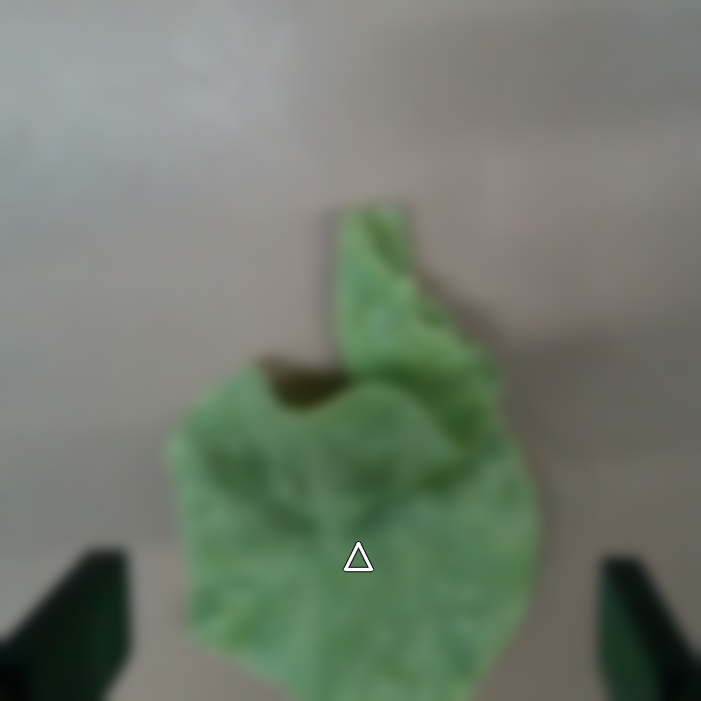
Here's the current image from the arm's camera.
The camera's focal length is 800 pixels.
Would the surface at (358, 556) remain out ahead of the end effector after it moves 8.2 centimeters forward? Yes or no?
no
